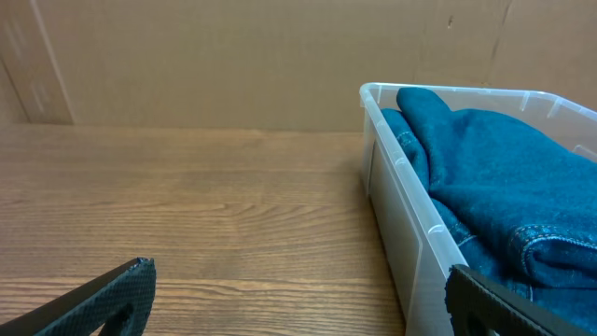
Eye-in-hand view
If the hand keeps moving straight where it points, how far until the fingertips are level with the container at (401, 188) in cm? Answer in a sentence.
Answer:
Along the tool axis, the container at (401, 188) sits beyond the tool tip by 12.3 centimeters.
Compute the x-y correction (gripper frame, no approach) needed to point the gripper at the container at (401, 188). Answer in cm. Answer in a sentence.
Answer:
It's 7.5 centimeters to the right and 3.9 centimeters down in the gripper's frame.
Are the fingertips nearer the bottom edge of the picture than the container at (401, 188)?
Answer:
Yes.
